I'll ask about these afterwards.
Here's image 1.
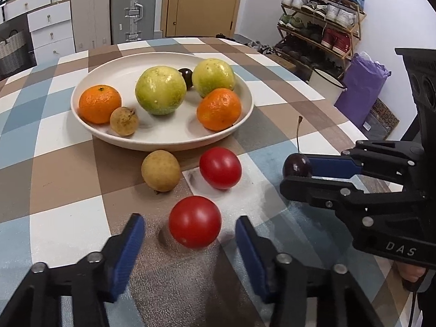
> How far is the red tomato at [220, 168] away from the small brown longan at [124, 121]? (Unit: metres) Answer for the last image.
0.103
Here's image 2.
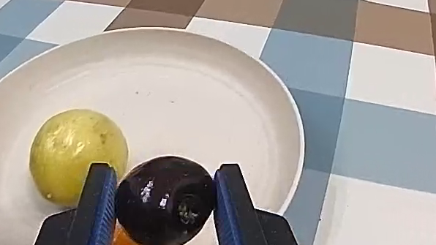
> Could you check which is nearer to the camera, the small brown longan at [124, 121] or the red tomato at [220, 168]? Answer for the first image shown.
red tomato
